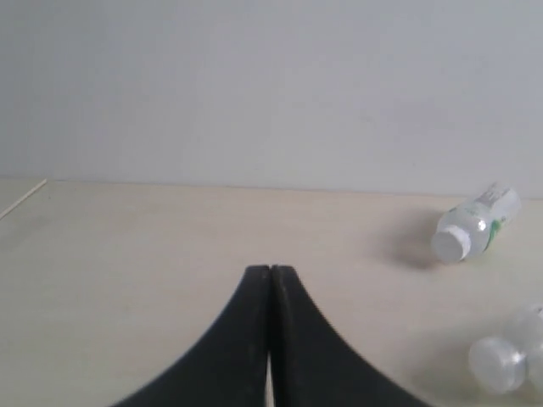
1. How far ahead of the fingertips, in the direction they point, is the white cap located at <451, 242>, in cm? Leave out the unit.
33.9
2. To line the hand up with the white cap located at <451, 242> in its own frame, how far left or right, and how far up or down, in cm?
right 21.2 / down 16.5
